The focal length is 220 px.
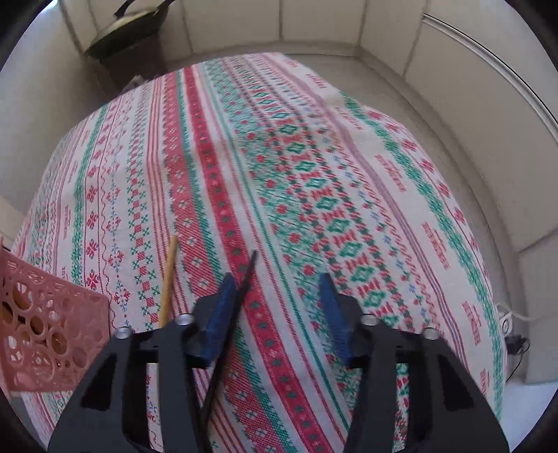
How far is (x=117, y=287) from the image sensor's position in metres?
0.119

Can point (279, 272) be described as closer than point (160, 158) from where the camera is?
Yes

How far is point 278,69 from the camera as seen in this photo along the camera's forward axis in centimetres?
22.3

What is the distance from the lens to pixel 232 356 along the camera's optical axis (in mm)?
105

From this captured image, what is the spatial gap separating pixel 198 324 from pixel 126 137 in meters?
0.213

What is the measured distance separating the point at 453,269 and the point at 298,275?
12.3 centimetres

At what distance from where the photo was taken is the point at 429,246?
5.19 inches

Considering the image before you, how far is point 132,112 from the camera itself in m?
0.195

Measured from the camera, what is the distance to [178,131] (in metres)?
0.169

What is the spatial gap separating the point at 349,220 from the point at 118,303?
0.175m

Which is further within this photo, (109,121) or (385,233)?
(109,121)

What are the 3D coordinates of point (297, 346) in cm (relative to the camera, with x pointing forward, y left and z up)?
(10.8, -1.0, -6.7)

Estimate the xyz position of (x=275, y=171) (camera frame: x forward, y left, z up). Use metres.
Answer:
(0.155, 0.003, 0.042)

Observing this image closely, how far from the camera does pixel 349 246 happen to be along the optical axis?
133 mm

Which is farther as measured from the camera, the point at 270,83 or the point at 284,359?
the point at 270,83

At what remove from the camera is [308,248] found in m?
0.133

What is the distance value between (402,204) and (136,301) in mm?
207

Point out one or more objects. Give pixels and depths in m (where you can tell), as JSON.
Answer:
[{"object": "black chopstick", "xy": [241, 296], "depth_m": 0.120}, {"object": "patterned tablecloth", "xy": [314, 167], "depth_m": 0.159}, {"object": "wooden chopstick", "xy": [168, 279], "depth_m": 0.121}, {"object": "pink perforated utensil basket", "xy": [42, 335]}]
